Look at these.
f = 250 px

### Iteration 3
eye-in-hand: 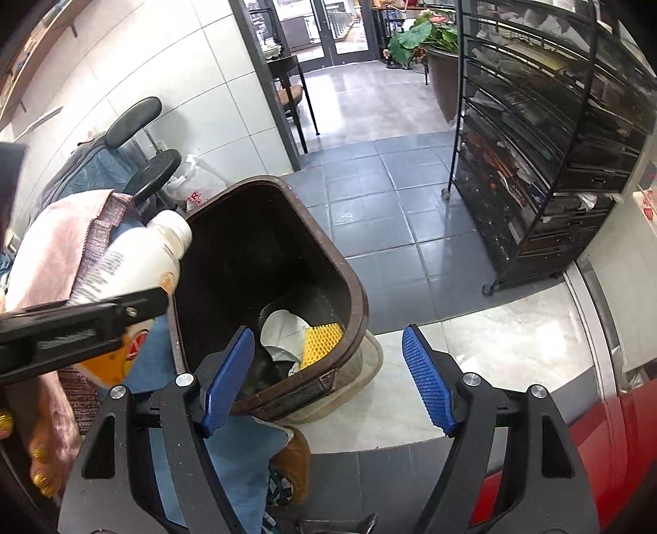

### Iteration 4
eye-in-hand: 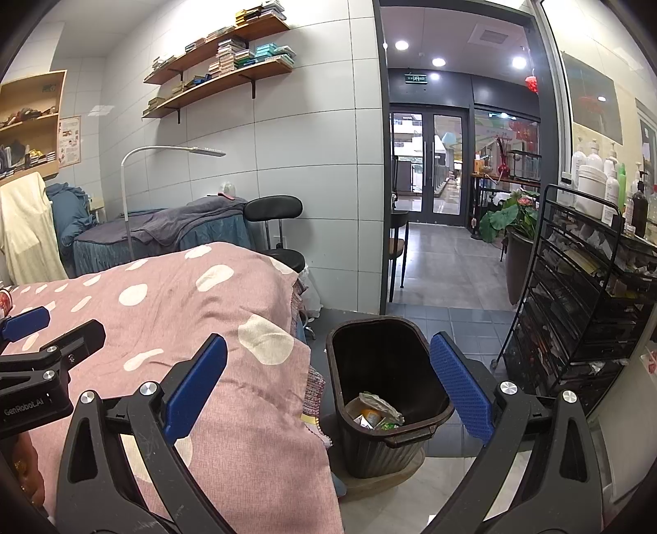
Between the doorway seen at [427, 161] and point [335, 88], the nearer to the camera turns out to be point [335, 88].
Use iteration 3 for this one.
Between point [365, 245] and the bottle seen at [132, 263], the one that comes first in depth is the bottle seen at [132, 263].
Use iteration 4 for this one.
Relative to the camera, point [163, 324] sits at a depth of 13 in.
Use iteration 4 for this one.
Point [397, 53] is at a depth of 106 in.
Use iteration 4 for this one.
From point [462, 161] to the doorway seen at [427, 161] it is 24 in.
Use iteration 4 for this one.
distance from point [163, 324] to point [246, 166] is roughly 50 in
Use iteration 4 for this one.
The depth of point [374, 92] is 41 in.
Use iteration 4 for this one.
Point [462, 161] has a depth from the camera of 141 in.
